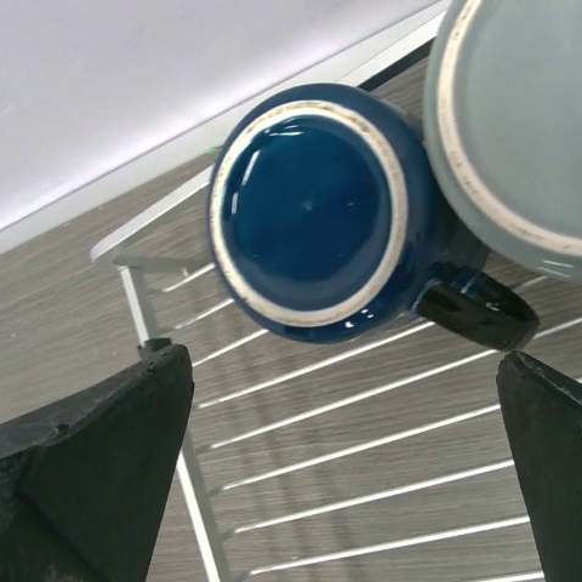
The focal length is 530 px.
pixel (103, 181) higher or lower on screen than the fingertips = higher
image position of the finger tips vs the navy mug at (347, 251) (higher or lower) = lower
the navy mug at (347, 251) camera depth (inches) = 6
